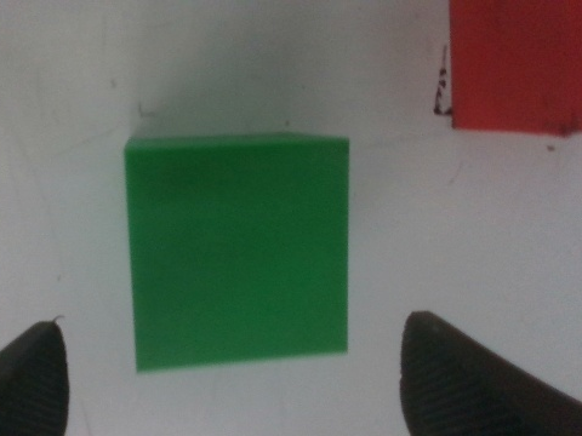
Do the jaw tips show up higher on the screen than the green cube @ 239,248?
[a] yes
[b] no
b
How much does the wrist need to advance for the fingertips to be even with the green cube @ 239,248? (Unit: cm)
2.0 cm
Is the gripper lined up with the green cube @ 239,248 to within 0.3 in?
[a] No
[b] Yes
a
